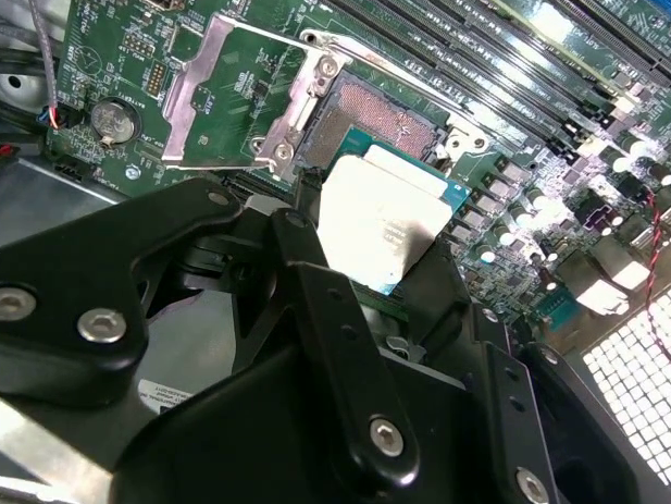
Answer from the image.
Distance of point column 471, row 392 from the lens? 0.094 meters
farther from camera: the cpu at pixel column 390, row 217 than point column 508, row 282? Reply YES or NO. NO
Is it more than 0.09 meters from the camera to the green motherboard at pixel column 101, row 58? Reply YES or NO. YES
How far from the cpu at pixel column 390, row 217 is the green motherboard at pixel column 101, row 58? 0.155 meters
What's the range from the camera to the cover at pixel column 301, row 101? 0.197 meters
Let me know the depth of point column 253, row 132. 0.212 meters
